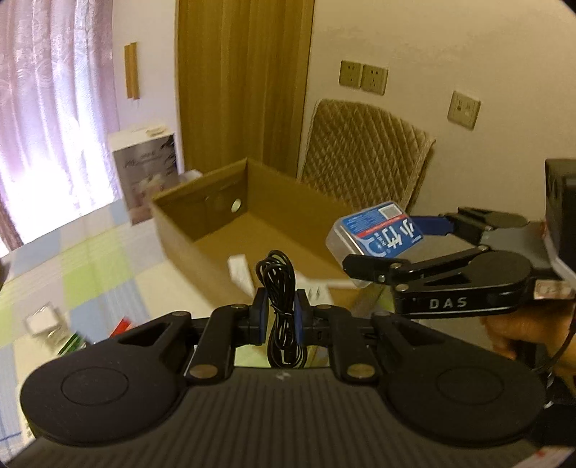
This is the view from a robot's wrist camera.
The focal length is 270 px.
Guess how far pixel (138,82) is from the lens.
about 75.3 centimetres

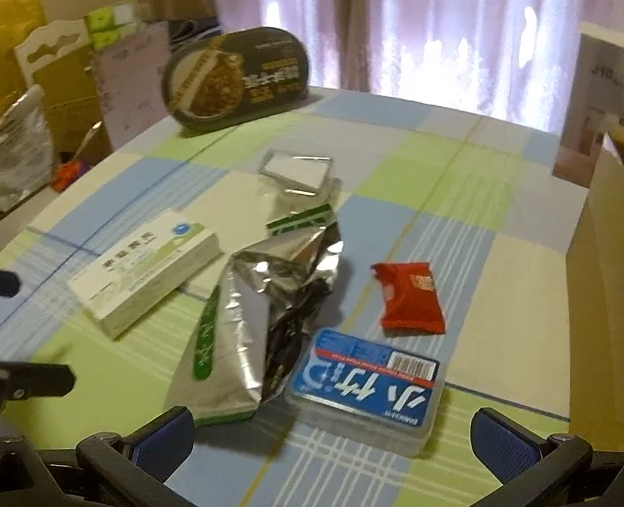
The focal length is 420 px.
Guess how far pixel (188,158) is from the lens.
about 50.9 centimetres

